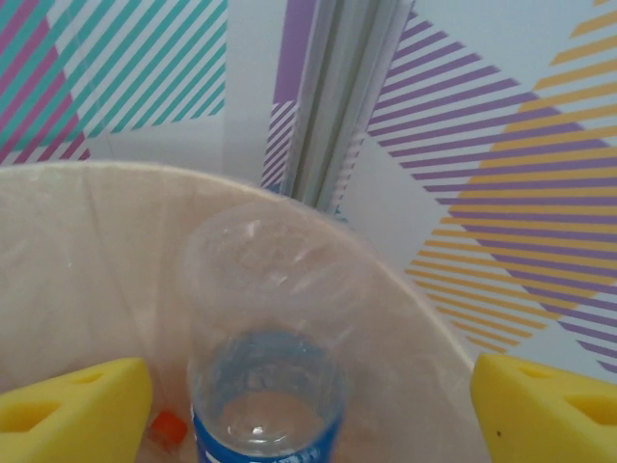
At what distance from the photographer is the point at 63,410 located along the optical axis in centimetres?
6.5

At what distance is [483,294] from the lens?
0.24m

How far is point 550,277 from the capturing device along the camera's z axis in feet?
0.66

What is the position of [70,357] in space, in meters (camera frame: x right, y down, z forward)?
(-0.134, 0.072, 0.216)

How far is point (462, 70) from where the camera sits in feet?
0.68

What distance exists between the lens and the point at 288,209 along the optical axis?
0.15 meters

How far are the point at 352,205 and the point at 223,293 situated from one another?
6.96 inches

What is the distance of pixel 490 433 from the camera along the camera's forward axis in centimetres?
8.6

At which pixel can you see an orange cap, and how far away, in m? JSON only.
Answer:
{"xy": [170, 424], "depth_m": 0.245}

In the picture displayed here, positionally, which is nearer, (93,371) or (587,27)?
(93,371)

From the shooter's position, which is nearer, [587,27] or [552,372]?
[552,372]

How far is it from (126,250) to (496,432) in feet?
0.52

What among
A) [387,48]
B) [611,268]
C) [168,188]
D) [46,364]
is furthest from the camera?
[387,48]

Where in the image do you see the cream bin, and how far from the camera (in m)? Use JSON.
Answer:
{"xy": [96, 241], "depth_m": 0.165}

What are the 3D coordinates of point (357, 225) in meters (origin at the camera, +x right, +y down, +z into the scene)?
(0.047, -0.007, 0.334)

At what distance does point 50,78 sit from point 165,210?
0.10 m

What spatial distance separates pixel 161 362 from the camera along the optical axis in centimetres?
24.2

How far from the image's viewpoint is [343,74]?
0.25 meters

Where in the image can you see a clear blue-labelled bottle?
(265, 338)

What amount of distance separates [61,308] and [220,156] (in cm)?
14.9
